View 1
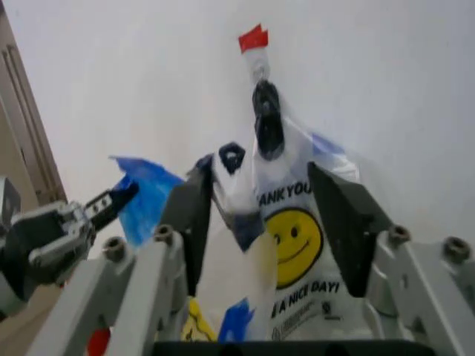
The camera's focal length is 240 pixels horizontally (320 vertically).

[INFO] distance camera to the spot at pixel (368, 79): 16 inches
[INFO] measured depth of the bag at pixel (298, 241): 18 inches
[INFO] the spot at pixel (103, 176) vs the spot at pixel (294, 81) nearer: the spot at pixel (294, 81)
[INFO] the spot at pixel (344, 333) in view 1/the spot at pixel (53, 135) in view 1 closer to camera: the spot at pixel (344, 333) in view 1
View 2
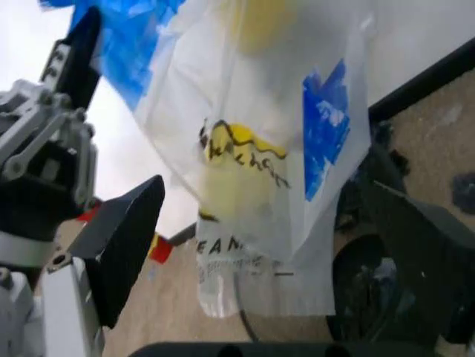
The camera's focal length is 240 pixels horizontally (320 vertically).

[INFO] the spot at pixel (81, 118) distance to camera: 7 inches
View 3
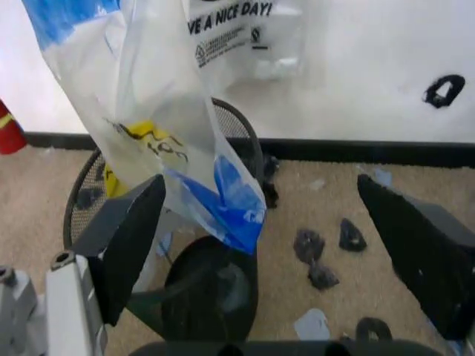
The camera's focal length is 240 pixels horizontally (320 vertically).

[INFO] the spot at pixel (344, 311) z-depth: 16 inches
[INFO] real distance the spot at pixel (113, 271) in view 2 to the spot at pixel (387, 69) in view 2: 22 inches
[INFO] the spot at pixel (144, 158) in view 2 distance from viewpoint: 27 inches
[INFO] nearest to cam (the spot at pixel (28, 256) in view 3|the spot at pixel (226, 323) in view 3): the spot at pixel (226, 323) in view 3
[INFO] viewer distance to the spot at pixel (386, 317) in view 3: 16 inches
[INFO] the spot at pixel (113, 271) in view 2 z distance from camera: 3 inches
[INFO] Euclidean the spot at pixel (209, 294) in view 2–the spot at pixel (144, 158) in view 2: 20 inches
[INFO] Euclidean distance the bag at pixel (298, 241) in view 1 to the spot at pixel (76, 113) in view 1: 27 inches
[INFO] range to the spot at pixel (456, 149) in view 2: 17 inches
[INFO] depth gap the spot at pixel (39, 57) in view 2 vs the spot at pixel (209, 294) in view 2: 10 inches
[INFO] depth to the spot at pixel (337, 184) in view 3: 22 inches
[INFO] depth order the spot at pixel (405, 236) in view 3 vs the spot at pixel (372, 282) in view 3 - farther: the spot at pixel (372, 282) in view 3
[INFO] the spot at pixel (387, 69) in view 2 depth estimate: 19 inches
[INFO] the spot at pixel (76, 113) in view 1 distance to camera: 28 inches
